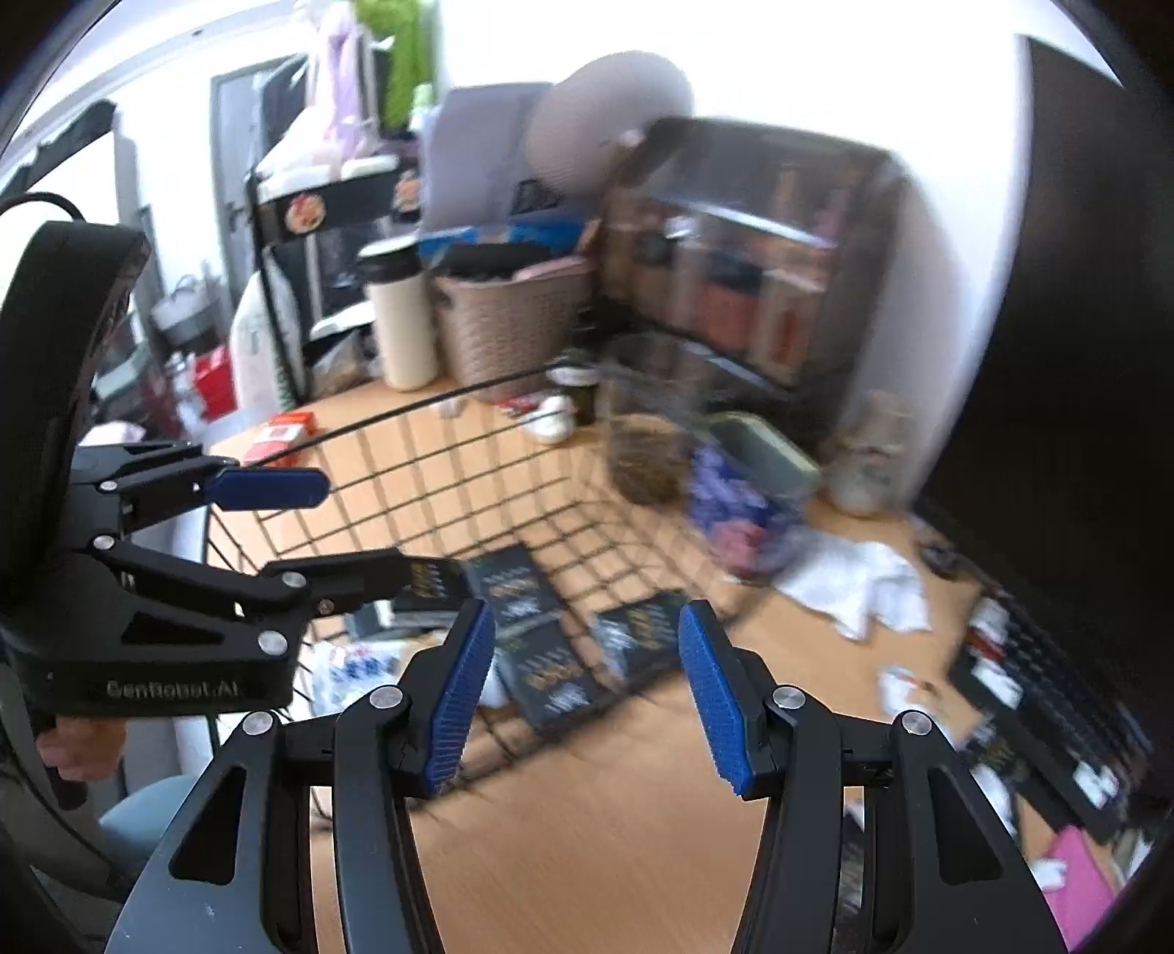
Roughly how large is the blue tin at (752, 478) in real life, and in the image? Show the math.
Actual size ≈ 11.5 cm
Endpoints: (729, 573), (767, 423)
Apparent size = √((767 − 729)² + (573 − 423)²) = 155 px
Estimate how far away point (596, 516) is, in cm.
36.6
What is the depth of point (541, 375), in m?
0.481
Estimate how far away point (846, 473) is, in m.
0.363
